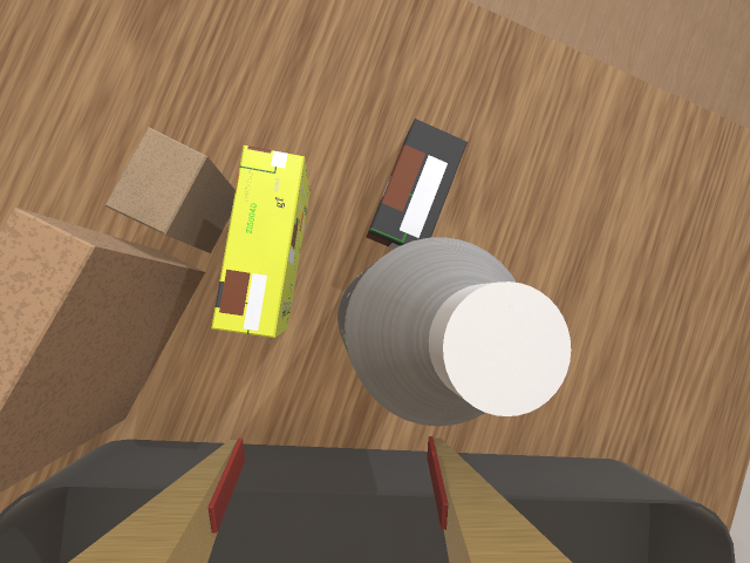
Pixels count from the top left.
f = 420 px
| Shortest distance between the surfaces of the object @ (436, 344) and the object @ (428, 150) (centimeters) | 0.9 cm |
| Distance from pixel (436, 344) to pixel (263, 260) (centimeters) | 12.5 cm |
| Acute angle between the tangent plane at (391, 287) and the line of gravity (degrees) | 29 deg |
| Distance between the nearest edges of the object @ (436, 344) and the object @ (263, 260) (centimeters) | 3.0 cm |
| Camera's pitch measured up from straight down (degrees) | 7 deg |
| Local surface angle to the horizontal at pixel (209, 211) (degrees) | 90 deg |
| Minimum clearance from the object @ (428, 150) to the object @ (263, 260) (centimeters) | 4.0 cm |
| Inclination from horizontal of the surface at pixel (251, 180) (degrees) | 0 deg |
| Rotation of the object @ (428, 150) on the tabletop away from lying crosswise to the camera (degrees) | 68 deg |
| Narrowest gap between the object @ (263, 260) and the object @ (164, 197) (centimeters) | 1.3 cm |
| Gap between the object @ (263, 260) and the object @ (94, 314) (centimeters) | 2.6 cm |
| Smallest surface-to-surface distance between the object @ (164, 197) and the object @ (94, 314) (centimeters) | 1.1 cm |
